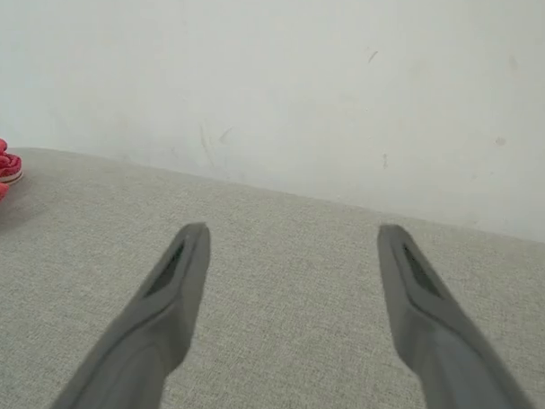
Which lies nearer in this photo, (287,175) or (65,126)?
(287,175)

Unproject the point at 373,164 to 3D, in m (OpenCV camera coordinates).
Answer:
(0.127, -0.050, 0.557)

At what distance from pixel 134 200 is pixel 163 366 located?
0.379 m

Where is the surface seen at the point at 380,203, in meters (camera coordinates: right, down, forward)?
(0.141, -0.001, 0.580)

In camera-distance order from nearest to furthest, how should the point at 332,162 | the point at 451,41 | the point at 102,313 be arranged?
1. the point at 102,313
2. the point at 451,41
3. the point at 332,162

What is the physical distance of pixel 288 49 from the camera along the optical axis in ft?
1.721

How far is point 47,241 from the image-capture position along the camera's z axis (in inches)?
15.01

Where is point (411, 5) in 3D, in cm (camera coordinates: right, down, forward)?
(14.4, -20.7, 44.5)

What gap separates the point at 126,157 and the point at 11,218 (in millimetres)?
331

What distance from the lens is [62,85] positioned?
708 mm

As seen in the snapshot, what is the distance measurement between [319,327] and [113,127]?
1.786ft

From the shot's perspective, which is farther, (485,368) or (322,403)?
(322,403)

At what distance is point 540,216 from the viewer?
50.2 centimetres

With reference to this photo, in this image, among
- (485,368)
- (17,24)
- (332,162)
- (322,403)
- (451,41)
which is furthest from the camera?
(17,24)

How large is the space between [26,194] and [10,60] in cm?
39.2

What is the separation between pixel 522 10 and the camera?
1.334ft

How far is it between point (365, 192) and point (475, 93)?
18.5 centimetres

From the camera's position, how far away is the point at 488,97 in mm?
460

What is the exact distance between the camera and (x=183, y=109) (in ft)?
2.086

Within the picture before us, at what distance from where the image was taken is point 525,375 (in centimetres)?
25.6

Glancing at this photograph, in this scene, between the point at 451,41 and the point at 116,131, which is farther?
the point at 116,131

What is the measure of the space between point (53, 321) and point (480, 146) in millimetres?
446

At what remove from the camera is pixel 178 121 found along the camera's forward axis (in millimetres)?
649
